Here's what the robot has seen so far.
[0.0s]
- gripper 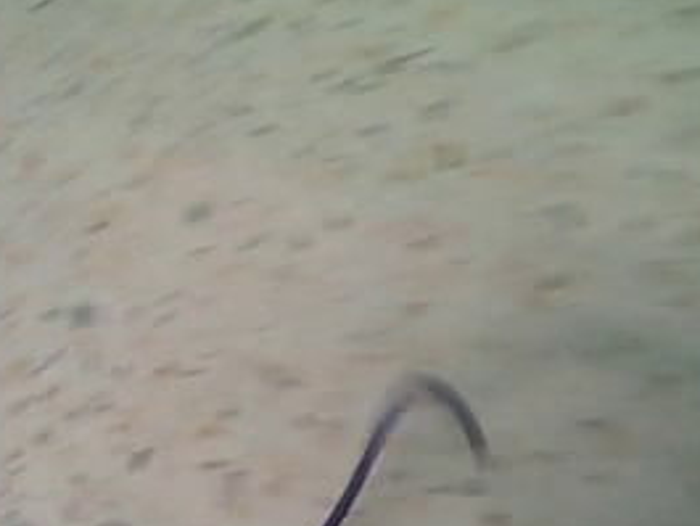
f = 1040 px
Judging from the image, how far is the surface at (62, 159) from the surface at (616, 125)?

approximately 10.0 cm

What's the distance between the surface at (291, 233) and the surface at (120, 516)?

approximately 5.2 cm

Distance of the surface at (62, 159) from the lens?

approximately 19.6 cm

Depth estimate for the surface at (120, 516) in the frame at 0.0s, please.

approximately 16.5 cm

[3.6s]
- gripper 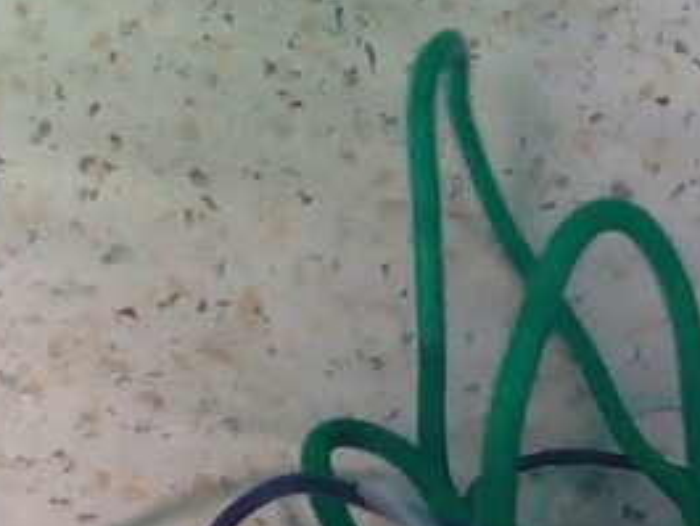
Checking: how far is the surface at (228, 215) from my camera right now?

approximately 14.2 cm

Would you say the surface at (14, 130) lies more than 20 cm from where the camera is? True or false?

false

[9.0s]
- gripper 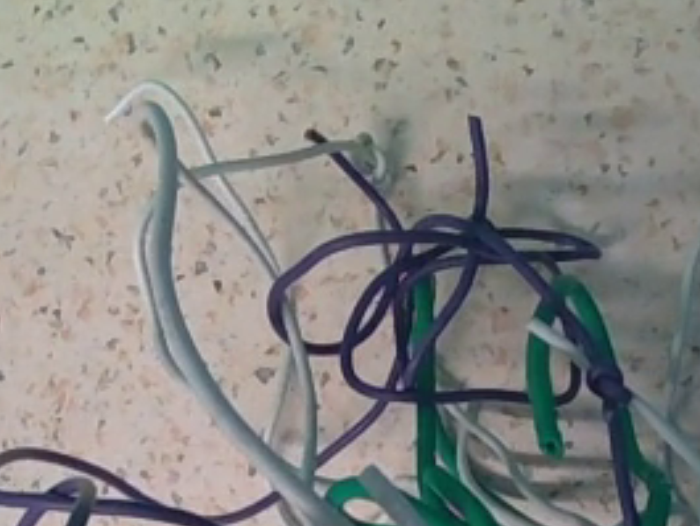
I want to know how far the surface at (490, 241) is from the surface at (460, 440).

approximately 3.6 cm

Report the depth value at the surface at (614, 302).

approximately 17.3 cm

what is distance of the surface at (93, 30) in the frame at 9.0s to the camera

approximately 23.6 cm

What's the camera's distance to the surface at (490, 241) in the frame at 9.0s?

approximately 18.1 cm

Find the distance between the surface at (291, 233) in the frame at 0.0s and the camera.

approximately 17.0 cm

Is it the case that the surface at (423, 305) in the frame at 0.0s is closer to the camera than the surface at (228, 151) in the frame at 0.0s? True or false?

true

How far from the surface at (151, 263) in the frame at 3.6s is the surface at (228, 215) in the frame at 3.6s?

approximately 1.2 cm

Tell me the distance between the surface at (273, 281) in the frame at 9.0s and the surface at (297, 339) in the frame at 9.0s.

approximately 1.3 cm

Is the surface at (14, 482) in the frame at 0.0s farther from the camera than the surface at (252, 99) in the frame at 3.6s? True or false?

true

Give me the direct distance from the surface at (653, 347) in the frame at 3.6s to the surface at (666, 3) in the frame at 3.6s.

approximately 4.8 cm

